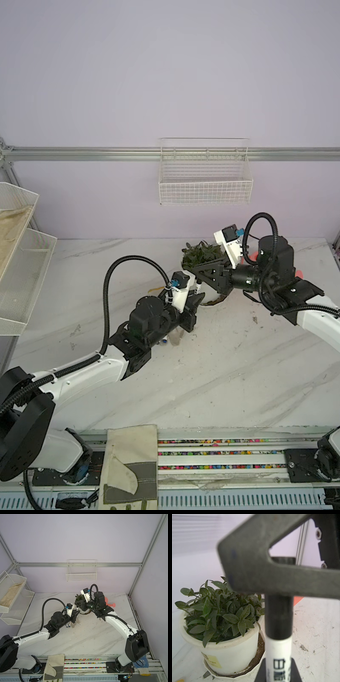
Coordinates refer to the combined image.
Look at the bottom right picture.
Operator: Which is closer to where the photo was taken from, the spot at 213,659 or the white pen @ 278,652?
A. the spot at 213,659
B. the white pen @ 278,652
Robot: B.
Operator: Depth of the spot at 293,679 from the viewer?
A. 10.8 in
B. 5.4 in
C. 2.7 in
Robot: C.
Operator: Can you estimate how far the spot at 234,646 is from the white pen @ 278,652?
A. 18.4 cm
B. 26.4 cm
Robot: A.
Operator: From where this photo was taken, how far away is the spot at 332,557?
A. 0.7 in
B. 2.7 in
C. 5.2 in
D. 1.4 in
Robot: B.
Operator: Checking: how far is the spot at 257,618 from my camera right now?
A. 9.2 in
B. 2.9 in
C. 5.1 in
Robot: A.
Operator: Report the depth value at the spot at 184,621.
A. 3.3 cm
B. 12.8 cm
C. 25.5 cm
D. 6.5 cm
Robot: C.
